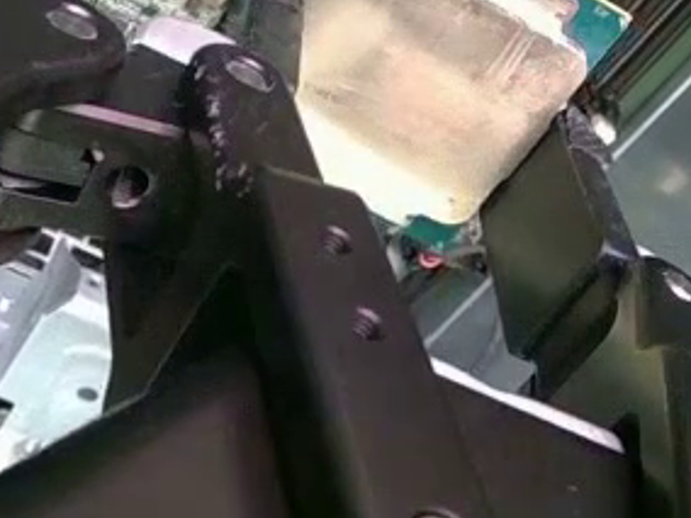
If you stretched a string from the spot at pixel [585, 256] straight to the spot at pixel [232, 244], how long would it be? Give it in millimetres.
58

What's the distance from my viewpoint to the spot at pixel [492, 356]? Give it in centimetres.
34.0

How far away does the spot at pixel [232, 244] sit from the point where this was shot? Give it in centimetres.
8.9

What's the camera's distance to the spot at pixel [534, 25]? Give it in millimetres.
136

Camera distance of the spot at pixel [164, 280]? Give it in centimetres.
10.6

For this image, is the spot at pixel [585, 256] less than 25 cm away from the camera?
Yes.

